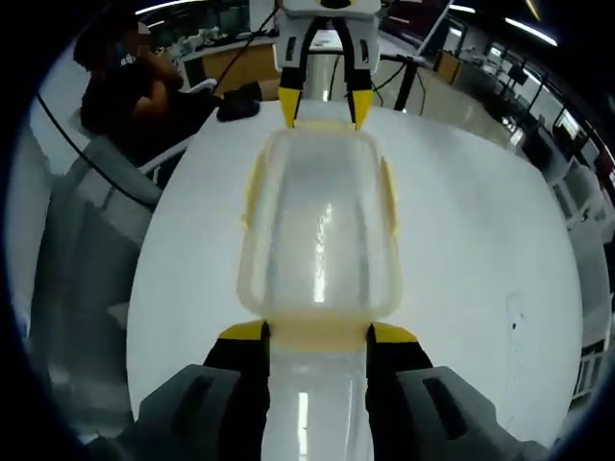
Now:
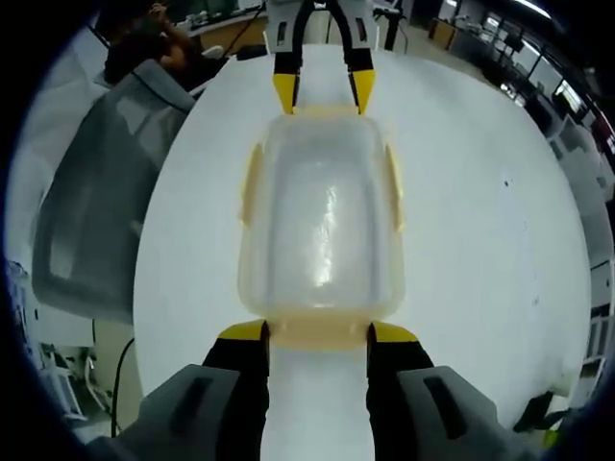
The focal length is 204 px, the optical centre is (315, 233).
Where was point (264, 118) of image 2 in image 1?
[234, 267]
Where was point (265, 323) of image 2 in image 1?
on the gripper
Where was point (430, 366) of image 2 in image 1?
on the gripper
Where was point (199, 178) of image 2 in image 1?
[168, 341]
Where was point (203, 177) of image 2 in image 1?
[172, 341]
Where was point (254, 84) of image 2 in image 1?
[226, 180]
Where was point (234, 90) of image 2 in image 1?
[202, 189]
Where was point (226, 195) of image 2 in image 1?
hidden
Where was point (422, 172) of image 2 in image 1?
hidden
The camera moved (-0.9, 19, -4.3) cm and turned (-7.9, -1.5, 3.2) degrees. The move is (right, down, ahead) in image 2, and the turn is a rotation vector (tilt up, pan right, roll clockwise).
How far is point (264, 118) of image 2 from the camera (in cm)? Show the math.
Same point in image 1: (234, 267)
Lens distortion: too large to triangulate
Estimated depth ≈ 27.0 cm
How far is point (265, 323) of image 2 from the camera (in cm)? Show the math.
Same point in image 1: it moves with the camera, so can't triangulate
Estimated depth ≈ 10.6 cm
